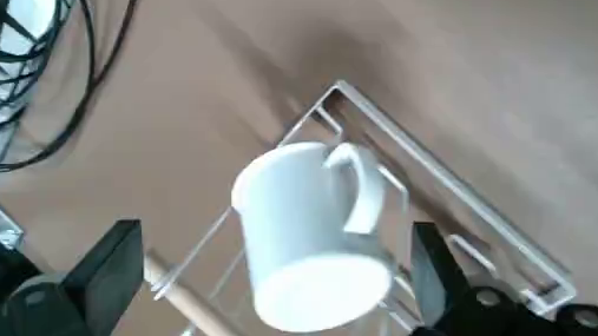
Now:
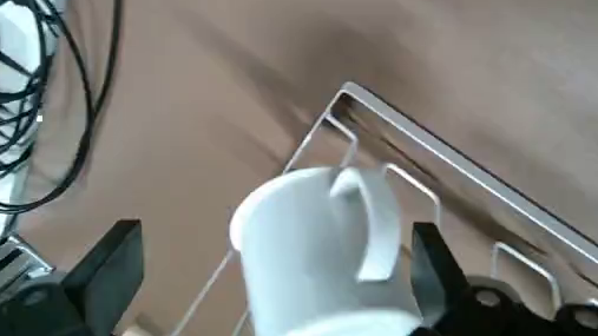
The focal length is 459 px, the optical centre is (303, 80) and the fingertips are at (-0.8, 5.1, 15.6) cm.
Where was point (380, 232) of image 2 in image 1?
[368, 194]
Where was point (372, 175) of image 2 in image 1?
[364, 150]
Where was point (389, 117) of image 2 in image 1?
[373, 114]
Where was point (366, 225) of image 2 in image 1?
[356, 188]
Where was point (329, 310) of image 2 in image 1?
[317, 251]
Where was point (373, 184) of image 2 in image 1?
[365, 157]
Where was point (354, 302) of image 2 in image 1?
[339, 247]
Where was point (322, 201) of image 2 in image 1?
[317, 170]
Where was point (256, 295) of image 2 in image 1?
[251, 242]
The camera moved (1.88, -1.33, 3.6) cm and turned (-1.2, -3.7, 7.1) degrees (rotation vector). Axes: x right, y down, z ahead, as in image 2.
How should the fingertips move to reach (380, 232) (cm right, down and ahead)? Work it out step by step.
Match in image 1: (368, 194)
Lens distortion: small
With the camera's turn undone = (368, 194) rotated by (1.2, 3.7, -7.1) degrees = (411, 174)
Parallax in y = 174 − 232 = -58 px
Pixels from centre = 174 − 80 = 94 px
Depth = (focal length × move down − pixels from centre × move ahead) / parallax = (459 × (-1.33) − 94 × 3.6) / (-58) = (-610.47 − 338.4) / (-58) = -948.87 / (-58) = 16.4 cm
Right of the camera = (x − centre x) × depth / focal length = (380 − 303) × 16.4 / 459 = 2.8 cm
Down from the camera = (y − centre y) × depth / focal length = (232 − 80) × 16.4 / 459 = 5.4 cm
From the fingertips = (right, down, depth) − fingertips = (2.8, 5.4, 16.4) − (-0.8, 5.1, 15.6) = (3.6, 0.3, 0.8) cm
Between the fingers? maybe
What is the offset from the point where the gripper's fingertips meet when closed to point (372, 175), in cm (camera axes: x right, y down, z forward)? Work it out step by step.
Match in image 1: (364, 150)
Lens distortion: small
With the camera's turn undone = (364, 150) rotated by (1.2, 3.7, -7.1) degrees = (402, 131)
Parallax in y = 131 − 175 = -44 px
Pixels from centre = 131 − 80 = 51 px
Depth = (focal length × move down − pixels from centre × move ahead) / parallax = (459 × (-1.33) − 51 × 3.6) / (-44) = (-610.47 − 183.6) / (-44) = -794.07 / (-44) = 18.0 cm
Right of the camera = (x − centre x) × depth / focal length = (372 − 303) × 18.0 / 459 = 2.7 cm
Down from the camera = (y − centre y) × depth / focal length = (175 − 80) × 18.0 / 459 = 3.7 cm
From the fingertips = (right, down, depth) − fingertips = (2.7, 3.7, 18.0) − (-0.8, 5.1, 15.6) = (3.5, -1.4, 2.4) cm
Between the fingers? no
